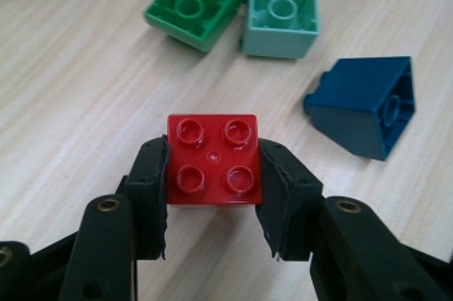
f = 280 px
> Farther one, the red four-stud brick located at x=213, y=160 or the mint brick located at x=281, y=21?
the mint brick
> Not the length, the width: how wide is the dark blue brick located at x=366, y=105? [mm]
43 millimeters
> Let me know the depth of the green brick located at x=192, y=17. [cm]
12.8 centimeters
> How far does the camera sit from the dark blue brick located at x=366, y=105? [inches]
4.2 inches
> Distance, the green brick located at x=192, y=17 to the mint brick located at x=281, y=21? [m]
0.042 meters
